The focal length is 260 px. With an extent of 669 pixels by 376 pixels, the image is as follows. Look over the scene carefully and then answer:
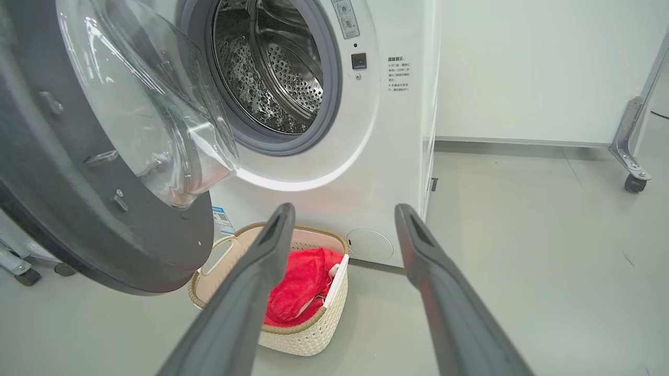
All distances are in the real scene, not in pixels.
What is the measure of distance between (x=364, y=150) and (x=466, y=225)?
0.451 metres

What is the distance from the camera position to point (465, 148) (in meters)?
1.063

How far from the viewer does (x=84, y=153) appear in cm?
18.4

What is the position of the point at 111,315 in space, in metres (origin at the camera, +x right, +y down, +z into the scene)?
(-0.561, 0.282, 0.633)

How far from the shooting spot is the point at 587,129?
782 millimetres

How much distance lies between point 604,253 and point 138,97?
36.08 inches

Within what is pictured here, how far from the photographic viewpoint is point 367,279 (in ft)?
2.026

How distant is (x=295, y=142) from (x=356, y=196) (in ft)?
0.516

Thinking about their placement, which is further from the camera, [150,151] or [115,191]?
[150,151]

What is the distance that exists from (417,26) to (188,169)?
323 mm

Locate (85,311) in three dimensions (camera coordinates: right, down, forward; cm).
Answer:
(-65.4, 28.3, 65.3)

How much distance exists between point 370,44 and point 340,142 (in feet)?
0.521

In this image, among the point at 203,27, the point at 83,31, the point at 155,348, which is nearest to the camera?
the point at 83,31

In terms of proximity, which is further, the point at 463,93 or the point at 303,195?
the point at 463,93

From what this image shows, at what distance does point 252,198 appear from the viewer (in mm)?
617

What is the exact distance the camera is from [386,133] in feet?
1.318

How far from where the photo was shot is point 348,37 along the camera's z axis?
357mm

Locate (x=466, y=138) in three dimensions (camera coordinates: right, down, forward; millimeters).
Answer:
(507, -252, 954)

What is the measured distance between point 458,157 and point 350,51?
80.0 cm

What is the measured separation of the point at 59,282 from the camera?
75.2 cm

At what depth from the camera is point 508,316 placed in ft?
1.624

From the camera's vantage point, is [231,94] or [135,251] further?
[231,94]

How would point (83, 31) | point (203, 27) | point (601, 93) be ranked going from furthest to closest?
point (601, 93), point (203, 27), point (83, 31)
